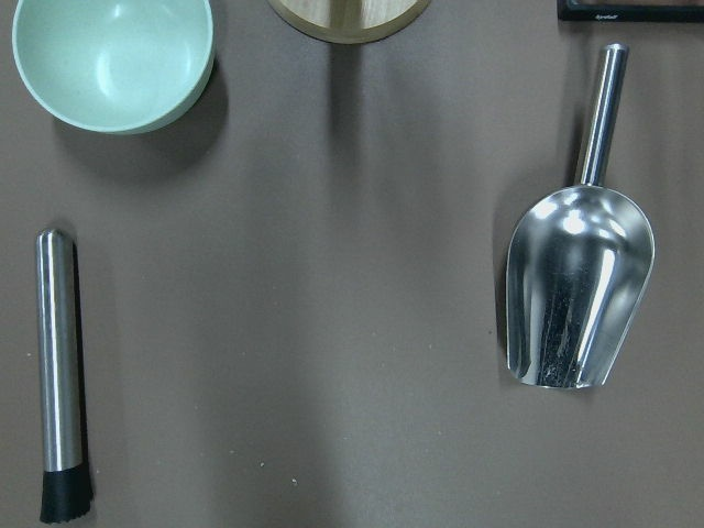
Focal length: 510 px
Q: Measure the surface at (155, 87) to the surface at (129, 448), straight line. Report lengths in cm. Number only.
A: 27.2
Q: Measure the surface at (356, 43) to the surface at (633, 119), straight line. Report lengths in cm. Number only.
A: 21.6
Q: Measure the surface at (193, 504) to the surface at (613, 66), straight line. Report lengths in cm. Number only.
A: 42.3
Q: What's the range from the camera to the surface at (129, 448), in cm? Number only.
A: 37.9
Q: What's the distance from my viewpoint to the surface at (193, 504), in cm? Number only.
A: 37.7
